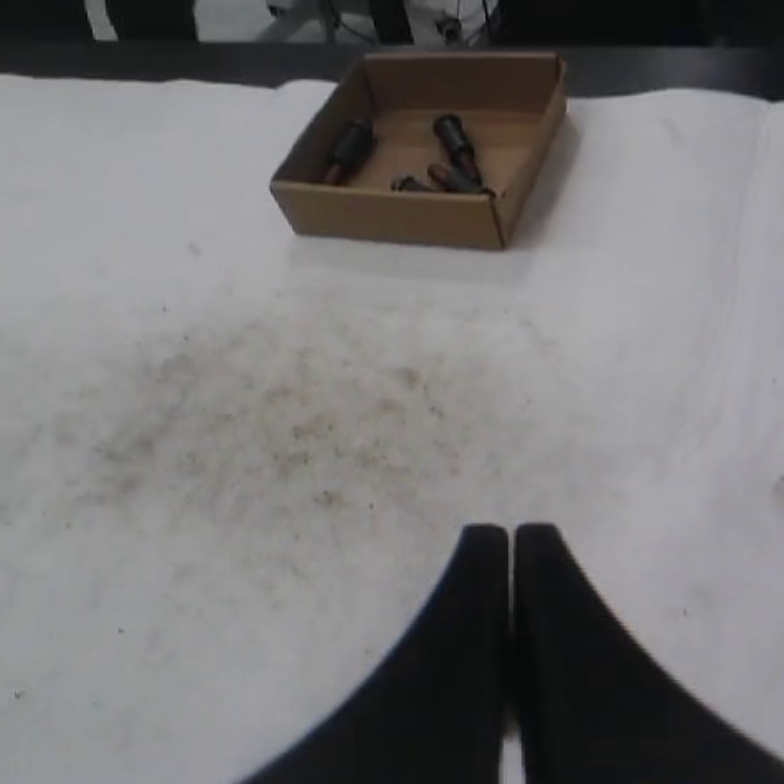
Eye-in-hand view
If a printed copy of the photo were rotated by 180 degrees once, where would the white cloth at <741, 362> be, left or right? -> left
If a hand at the photo's centre retreats from the white cloth at <741, 362>, does it go right or left? -> left
